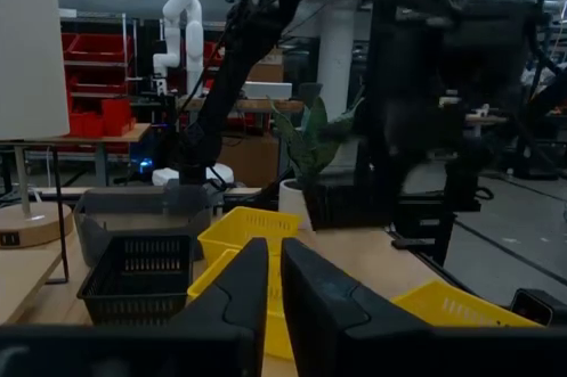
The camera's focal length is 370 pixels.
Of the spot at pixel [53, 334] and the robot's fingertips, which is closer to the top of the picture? the robot's fingertips
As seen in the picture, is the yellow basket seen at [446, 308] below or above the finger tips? below
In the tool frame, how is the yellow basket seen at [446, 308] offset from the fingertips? 0.199 m right, 0.188 m down, 0.224 m forward
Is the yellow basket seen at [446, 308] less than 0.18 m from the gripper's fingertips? no
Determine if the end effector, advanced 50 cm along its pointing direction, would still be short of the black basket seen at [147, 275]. no
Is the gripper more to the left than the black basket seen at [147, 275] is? no
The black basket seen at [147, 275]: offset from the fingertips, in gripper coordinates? 0.147 m left, 0.223 m down, 0.342 m forward
